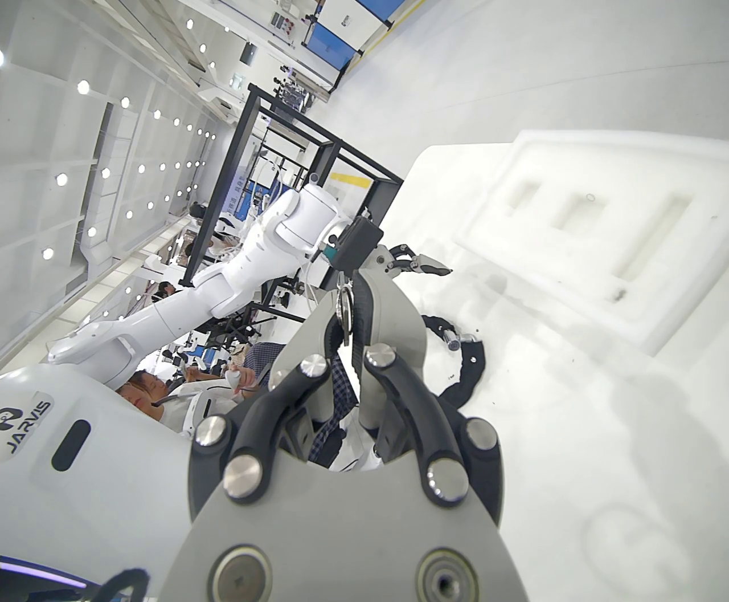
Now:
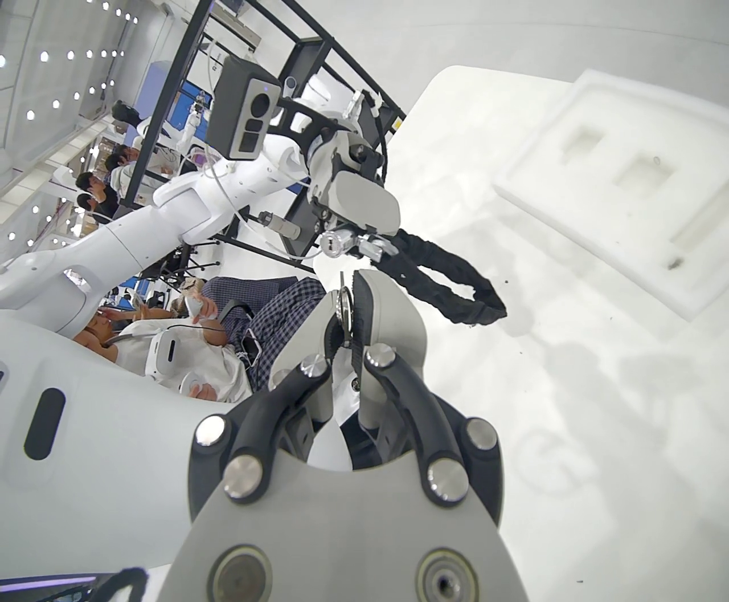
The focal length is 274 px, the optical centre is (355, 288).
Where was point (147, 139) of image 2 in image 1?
[202, 230]
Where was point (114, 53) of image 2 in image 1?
[197, 164]
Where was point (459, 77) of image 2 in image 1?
[436, 155]
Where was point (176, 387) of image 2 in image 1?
hidden
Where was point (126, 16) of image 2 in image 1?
[206, 134]
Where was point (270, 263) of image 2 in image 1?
hidden
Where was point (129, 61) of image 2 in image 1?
[209, 169]
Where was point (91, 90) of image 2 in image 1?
[178, 193]
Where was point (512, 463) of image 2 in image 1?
hidden
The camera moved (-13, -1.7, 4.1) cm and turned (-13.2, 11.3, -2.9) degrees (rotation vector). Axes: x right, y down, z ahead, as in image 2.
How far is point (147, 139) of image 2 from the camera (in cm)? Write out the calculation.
Match in image 1: (202, 230)
Lens distortion: too large to triangulate
Estimated depth ~ 75.8 cm
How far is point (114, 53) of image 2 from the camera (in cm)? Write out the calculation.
Match in image 1: (197, 164)
Lens distortion: too large to triangulate
Estimated depth ~ 413.2 cm
